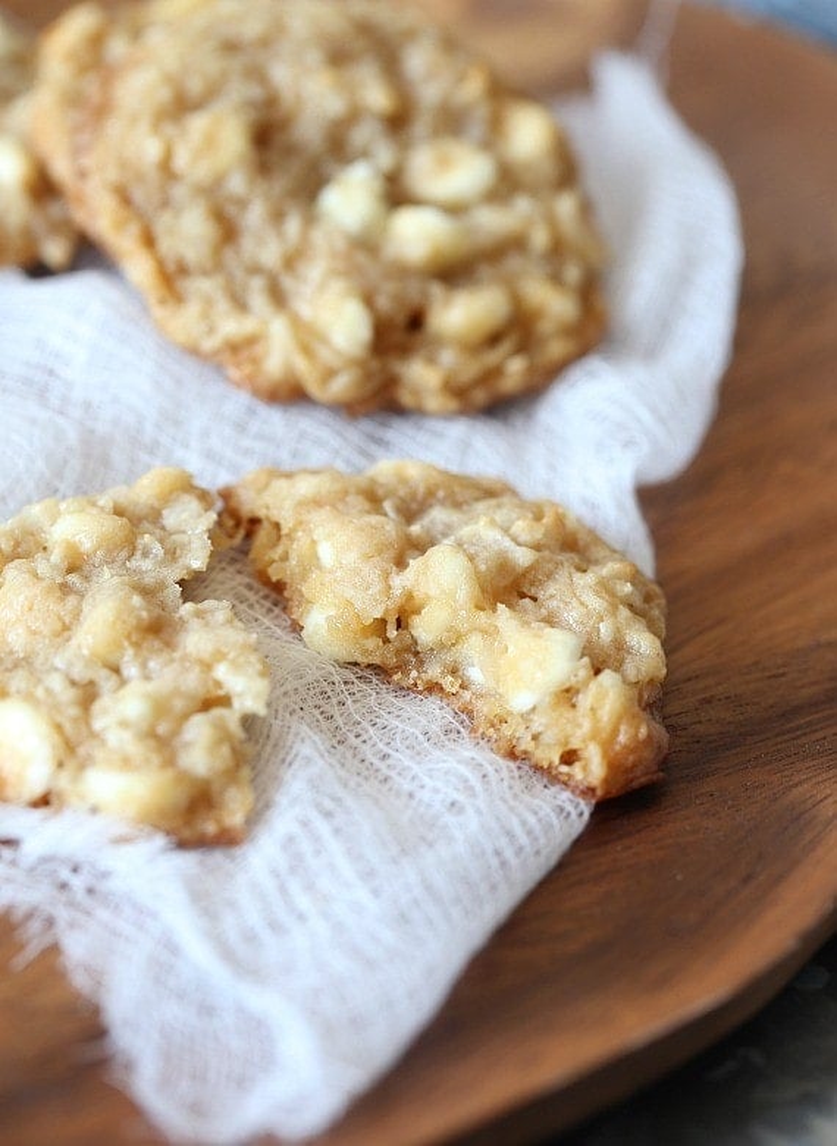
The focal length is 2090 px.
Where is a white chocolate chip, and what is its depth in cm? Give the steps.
Position in the image: (448, 172)
Edges: (404, 172), (495, 173)
Size in pixels = √((495 − 404)² + (173 − 172)²) = 91 px
True size ≈ 1.3 cm
Depth = focal length × true size ÷ size in pixels = 2090 × 1.3 ÷ 91 = 29.9 cm
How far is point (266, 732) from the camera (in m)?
0.233
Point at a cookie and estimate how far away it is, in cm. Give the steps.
Position in the image: (475, 606)
Edges: (245, 479), (664, 734)
Size in pixels = √((664 − 245)² + (734 − 479)²) = 490 px
True size ≈ 5.7 cm
Depth = focal length × true size ÷ size in pixels = 2090 × 5.7 ÷ 490 = 24.3 cm
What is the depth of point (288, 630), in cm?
24.8
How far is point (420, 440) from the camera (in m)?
0.283
